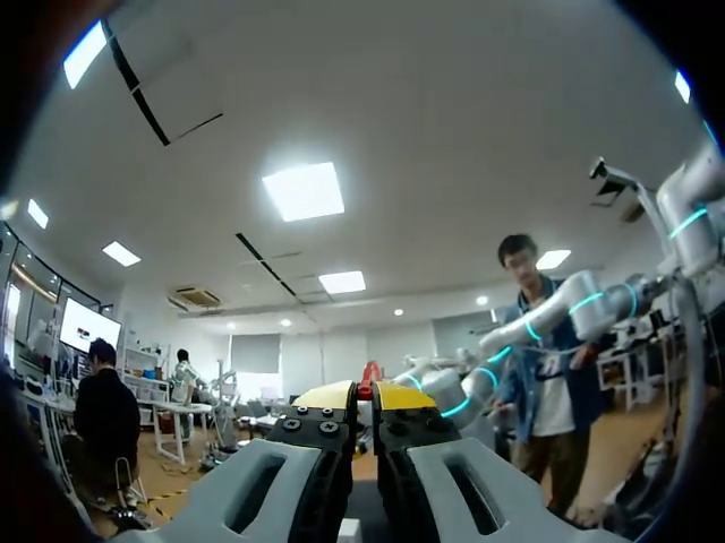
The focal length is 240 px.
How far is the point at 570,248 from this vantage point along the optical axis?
315.2cm

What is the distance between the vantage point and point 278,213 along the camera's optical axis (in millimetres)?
2077

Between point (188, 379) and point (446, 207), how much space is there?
338.9 cm

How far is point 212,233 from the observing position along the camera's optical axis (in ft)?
7.039

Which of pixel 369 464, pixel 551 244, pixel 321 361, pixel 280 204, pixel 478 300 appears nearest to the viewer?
pixel 280 204

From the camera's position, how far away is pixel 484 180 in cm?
189.2

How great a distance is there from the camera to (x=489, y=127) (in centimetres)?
135.6

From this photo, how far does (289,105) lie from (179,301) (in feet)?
13.690

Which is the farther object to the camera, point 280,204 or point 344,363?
point 344,363

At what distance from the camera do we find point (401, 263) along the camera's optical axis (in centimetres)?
320.2

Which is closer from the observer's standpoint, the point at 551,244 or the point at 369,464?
the point at 369,464

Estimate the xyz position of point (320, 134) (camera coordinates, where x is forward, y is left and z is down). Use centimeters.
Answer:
(140.0, 32.7, -99.7)

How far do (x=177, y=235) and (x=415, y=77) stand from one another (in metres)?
2.732

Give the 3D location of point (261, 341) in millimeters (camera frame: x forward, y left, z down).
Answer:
(5657, 2770, 1596)

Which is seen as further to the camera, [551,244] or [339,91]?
[551,244]

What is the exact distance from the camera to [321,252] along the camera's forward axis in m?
2.789

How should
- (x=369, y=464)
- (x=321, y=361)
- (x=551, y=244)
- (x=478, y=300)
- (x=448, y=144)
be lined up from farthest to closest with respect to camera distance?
1. (x=321, y=361)
2. (x=478, y=300)
3. (x=551, y=244)
4. (x=369, y=464)
5. (x=448, y=144)

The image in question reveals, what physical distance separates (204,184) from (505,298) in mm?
6019

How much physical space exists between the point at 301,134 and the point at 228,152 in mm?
577

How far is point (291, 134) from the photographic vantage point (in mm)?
1362

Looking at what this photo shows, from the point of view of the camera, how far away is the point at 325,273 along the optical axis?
127.74 inches

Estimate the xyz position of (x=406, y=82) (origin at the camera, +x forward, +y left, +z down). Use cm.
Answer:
(107.3, -23.1, -120.0)

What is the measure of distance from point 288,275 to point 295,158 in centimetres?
190.9
